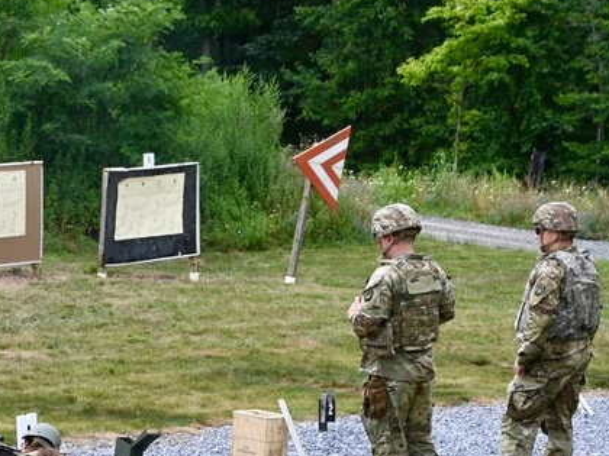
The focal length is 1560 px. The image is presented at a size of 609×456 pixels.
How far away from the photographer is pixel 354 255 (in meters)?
28.2

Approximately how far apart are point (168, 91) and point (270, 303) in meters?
7.63

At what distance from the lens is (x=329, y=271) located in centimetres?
2608

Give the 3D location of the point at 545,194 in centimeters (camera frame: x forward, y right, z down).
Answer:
(3795, 573, -78)

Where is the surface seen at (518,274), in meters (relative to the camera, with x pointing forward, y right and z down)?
(26.45, 3.56, 0.78)

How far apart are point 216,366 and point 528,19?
3545 centimetres

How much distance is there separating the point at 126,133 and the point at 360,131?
1109 inches

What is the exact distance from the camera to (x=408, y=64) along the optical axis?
51183 millimetres

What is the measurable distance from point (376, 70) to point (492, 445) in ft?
135

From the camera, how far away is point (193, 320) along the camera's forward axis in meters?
20.6

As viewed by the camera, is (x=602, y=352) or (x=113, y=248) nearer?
(x=602, y=352)

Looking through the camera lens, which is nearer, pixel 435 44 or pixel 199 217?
pixel 199 217

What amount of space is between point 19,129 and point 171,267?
15.1ft

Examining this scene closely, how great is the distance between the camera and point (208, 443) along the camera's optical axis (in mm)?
14312

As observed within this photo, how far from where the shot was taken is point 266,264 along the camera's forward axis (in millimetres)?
26678

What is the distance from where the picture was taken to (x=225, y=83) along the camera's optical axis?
33467 mm

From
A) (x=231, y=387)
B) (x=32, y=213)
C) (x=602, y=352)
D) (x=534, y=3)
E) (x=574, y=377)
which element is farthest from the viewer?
(x=534, y=3)

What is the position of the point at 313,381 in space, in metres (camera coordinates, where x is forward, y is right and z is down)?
(17.40, 0.11, 1.71)

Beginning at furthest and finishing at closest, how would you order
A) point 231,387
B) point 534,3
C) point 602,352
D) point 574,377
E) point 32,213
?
1. point 534,3
2. point 32,213
3. point 602,352
4. point 231,387
5. point 574,377

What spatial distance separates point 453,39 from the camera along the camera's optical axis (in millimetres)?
49696

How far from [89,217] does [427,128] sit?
27436mm

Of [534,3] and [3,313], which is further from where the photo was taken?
[534,3]

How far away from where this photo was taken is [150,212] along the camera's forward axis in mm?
25334
